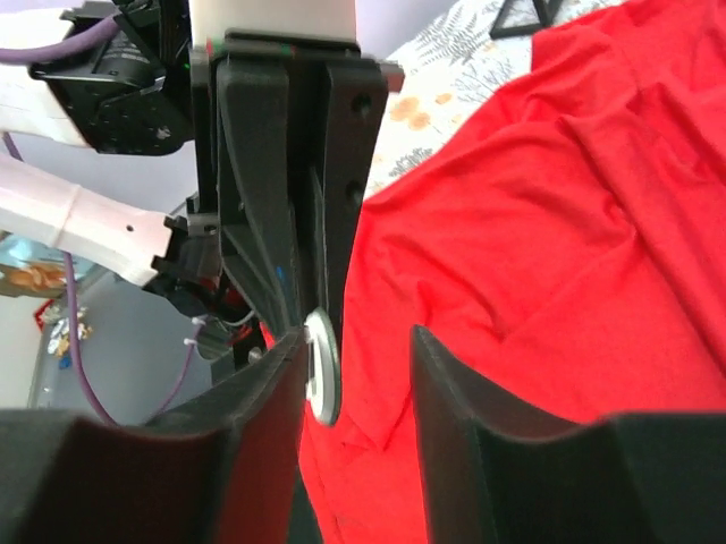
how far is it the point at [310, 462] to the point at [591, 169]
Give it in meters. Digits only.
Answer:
0.363
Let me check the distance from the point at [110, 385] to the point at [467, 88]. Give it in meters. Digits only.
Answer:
0.645
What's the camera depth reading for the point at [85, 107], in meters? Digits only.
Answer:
0.248
